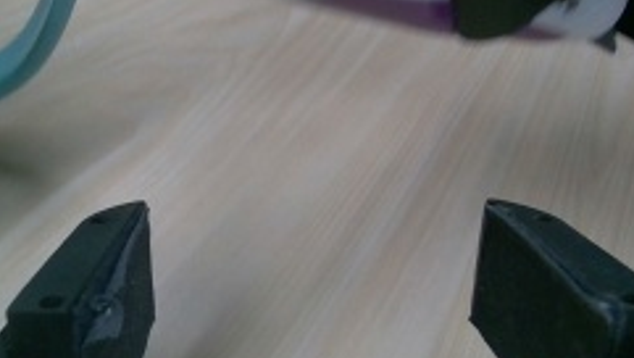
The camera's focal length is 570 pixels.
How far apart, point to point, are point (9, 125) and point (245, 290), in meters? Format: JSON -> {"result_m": 0.096}
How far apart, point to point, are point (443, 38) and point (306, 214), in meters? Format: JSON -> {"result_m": 0.173}
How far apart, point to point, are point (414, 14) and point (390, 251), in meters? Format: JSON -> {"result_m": 0.100}
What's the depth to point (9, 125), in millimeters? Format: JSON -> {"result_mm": 180}
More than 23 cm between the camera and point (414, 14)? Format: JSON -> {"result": false}
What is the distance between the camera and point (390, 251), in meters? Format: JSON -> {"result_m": 0.207}
